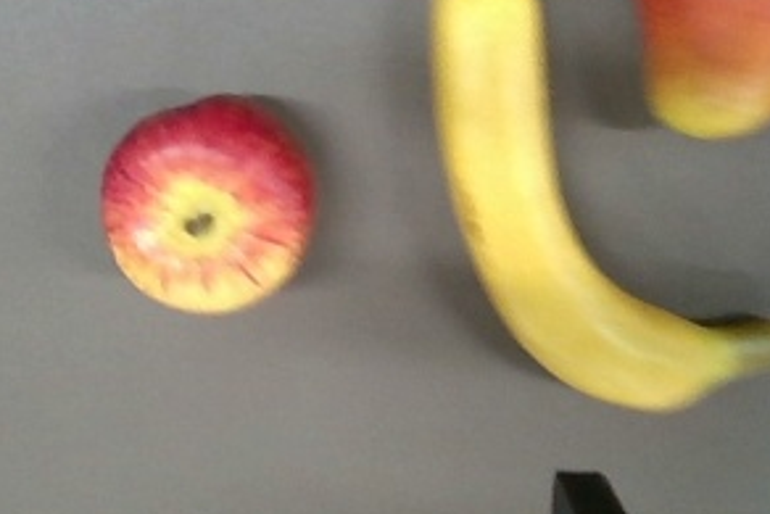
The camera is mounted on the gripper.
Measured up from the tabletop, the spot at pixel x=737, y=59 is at 4.8cm.
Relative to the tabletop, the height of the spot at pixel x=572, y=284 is 3.4cm.
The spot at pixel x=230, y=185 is 6.1cm above the tabletop.
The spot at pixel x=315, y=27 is 0.0cm above the tabletop.
